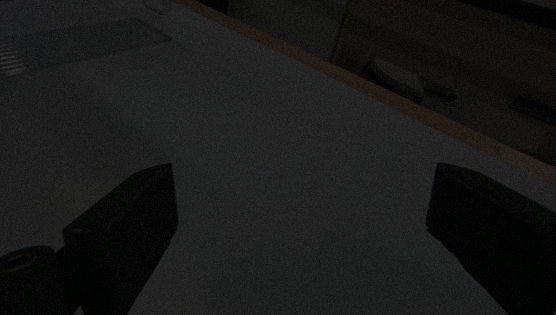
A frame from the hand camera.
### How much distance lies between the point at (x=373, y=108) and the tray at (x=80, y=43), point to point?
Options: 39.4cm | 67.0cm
39.4cm

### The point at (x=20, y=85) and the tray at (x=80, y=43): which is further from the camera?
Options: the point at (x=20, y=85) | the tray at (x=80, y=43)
the tray at (x=80, y=43)

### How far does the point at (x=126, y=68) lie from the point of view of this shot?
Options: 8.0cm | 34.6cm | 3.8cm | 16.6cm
34.6cm

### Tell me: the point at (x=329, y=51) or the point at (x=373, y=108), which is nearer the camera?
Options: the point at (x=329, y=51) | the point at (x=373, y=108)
the point at (x=373, y=108)

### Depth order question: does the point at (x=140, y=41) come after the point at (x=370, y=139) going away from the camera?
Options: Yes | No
Yes

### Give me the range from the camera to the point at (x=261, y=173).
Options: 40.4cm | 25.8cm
25.8cm

